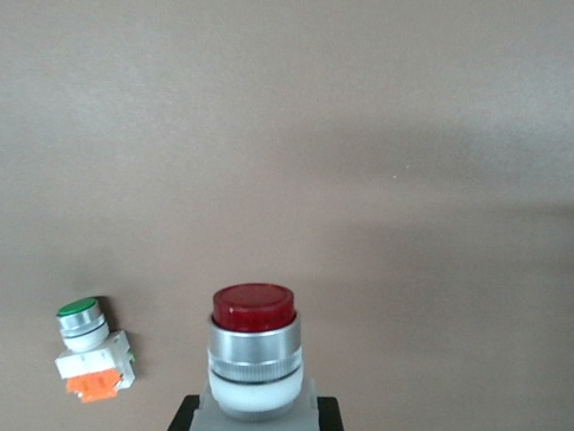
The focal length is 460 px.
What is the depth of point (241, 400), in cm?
12.7
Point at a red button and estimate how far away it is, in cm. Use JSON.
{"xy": [254, 306], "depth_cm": 12.3}
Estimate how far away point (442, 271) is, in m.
0.30
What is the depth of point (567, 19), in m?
0.26
